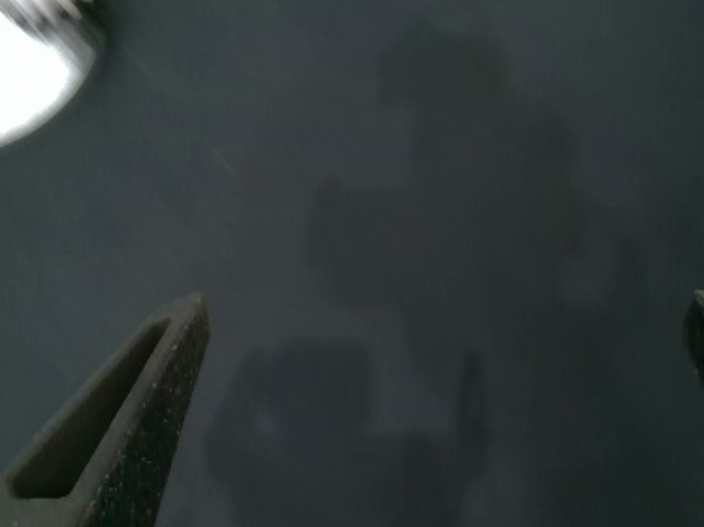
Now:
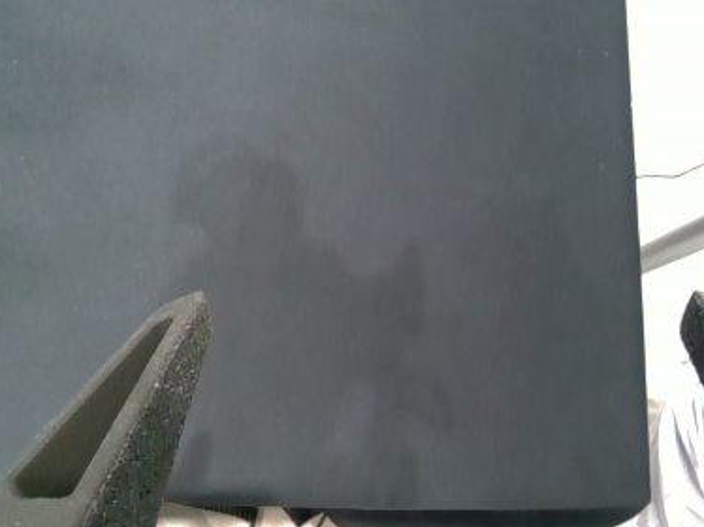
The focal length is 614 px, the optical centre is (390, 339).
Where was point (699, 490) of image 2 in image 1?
out of view
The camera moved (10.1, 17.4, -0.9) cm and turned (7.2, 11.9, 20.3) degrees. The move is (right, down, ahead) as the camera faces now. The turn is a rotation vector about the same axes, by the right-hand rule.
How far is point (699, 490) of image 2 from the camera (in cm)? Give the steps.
In image 1: out of view, so can't triangulate
Depth by eye ~ 75.5 cm
